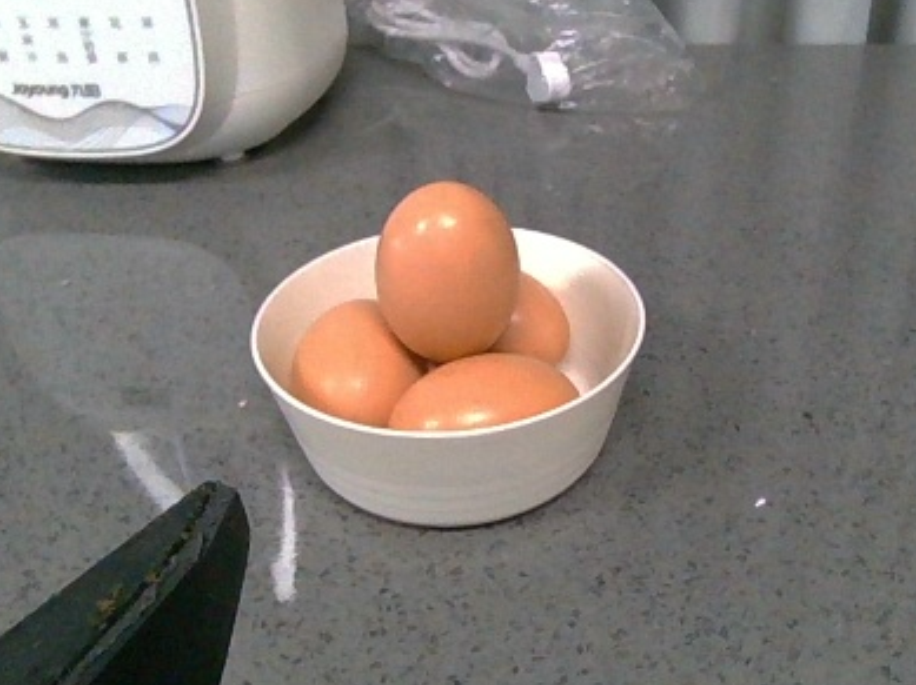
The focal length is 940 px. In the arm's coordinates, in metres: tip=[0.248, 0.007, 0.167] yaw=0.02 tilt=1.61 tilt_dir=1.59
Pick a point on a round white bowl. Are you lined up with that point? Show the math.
Round white bowl: at (465, 464)
Spot straight below the gripper: below the picture
Error right in the picture ≈ -0.029 m
Error up in the picture ≈ 0.120 m
Picture right, in the arm's axes = (cos(yaw), sin(yaw)) = (cos(0.02), sin(0.02)) = (1.000, 0.020)
Picture up, in the arm's axes = (-sin(yaw), cos(yaw)) = (-0.020, 1.000)
Move = error right × picture right + error up × picture up = -0.029 × (1.000, 0.020) + 0.120 × (-0.020, 1.000) = (-0.031, 0.119) m
New position = tip + move = (0.248, 0.007) + (-0.031, 0.119) = (0.217, 0.126) m
Distance to move = √((-0.031)² + 0.119²) = 0.123 m
Lined up (within 0.02 m)? 0.123 ≥ 0.02, so no
